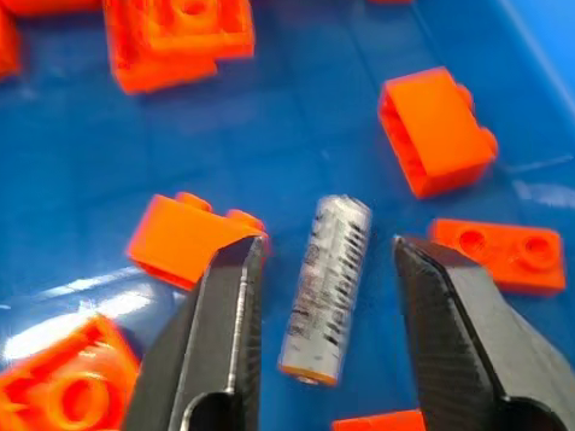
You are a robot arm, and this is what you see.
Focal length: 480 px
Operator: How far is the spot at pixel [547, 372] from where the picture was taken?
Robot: 6.3 centimetres.
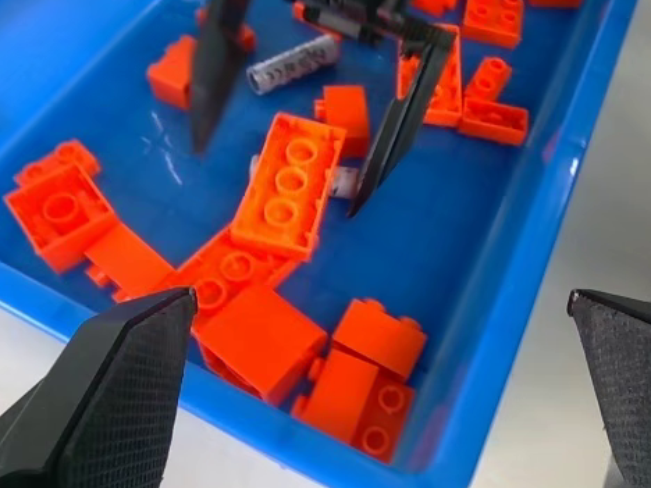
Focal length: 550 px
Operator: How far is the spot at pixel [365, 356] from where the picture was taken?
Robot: 19.2 centimetres.
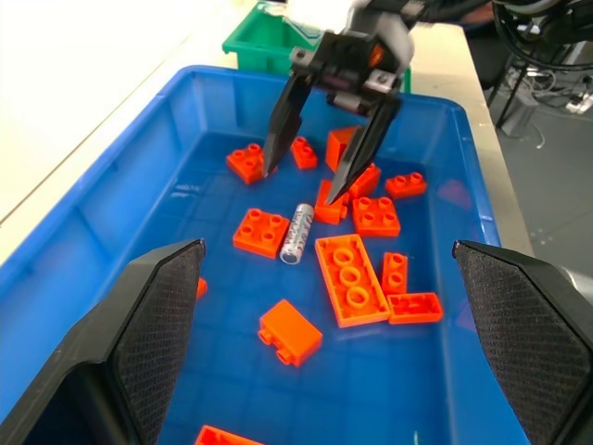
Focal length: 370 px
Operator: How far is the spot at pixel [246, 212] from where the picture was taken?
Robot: 26.6 centimetres.
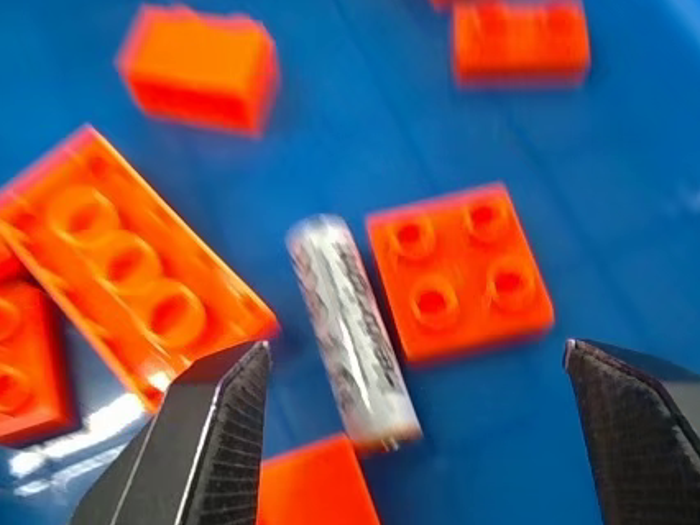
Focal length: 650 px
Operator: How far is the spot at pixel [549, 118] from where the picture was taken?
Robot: 16.6 centimetres.
